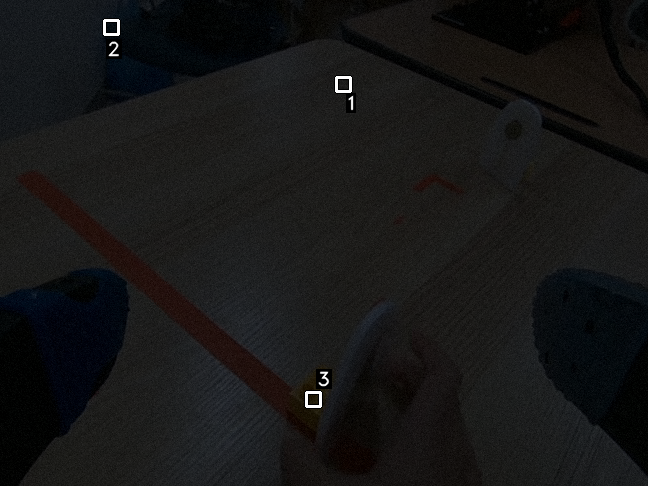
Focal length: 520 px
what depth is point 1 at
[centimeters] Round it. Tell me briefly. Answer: Looks like 70 cm.
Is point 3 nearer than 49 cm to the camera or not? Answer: Yep
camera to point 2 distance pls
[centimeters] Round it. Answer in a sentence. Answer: I'd say 150 cm.
